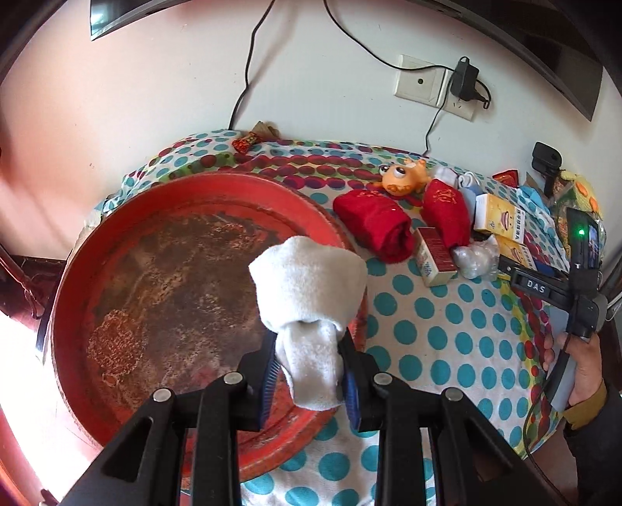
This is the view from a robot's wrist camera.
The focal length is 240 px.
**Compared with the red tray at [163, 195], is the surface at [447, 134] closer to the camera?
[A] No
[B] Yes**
A

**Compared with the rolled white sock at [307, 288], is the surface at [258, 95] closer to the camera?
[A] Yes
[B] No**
B

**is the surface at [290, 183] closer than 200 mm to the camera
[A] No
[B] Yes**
A

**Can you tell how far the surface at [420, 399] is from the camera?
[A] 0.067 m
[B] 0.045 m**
A

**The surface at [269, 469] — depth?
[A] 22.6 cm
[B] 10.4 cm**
B

